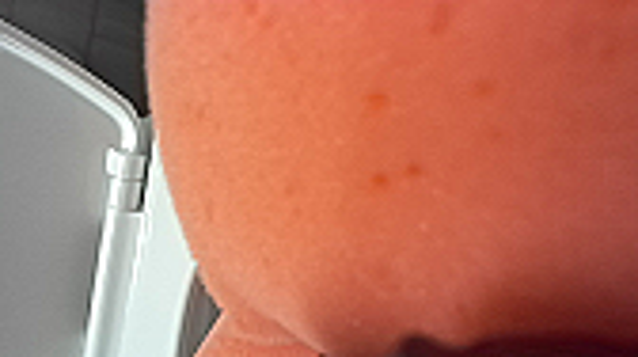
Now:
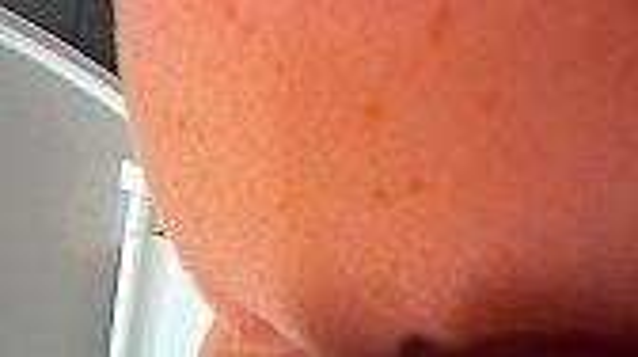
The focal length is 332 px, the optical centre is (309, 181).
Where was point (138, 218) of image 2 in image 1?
[117, 196]
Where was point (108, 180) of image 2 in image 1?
[95, 163]
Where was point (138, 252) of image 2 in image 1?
[116, 227]
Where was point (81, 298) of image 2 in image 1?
[67, 263]
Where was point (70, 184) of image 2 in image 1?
[64, 167]
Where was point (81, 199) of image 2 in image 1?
[73, 180]
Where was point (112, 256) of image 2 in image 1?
[95, 230]
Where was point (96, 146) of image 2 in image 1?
[88, 137]
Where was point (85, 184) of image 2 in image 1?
[77, 168]
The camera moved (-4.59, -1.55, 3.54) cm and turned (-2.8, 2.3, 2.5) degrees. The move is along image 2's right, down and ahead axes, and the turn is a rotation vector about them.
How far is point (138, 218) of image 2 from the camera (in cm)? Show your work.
In image 1: (117, 196)
Lens distortion: small
Corrected for the turn = (117, 196) rotated by (2.8, -2.3, -2.5) degrees = (100, 189)
Disparity in x = 100 − 138 = -38 px
Pixels from centre = 100 − 309 = -209 px
Depth = (focal length × move right − pixels from centre × move ahead) ÷ disparity = (332 × (-4.59) − (-209) × 3.54) ÷ (-38) = (-1523.88 − (-739.86)) ÷ (-38) = -784.02 ÷ (-38) = 20.6 cm
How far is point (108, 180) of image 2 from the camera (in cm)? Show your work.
In image 1: (95, 163)
Lens distortion: small
Corrected for the turn = (95, 163) rotated by (2.8, -2.3, -2.5) degrees = (74, 156)
Disparity in x = 74 − 108 = -34 px
Pixels from centre = 74 − 309 = -235 px
Depth = (focal length × move right − pixels from centre × move ahead) ÷ disparity = (332 × (-4.59) − (-235) × 3.54) ÷ (-34) = (-1523.88 − (-831.9)) ÷ (-34) = -691.98 ÷ (-34) = 20.4 cm
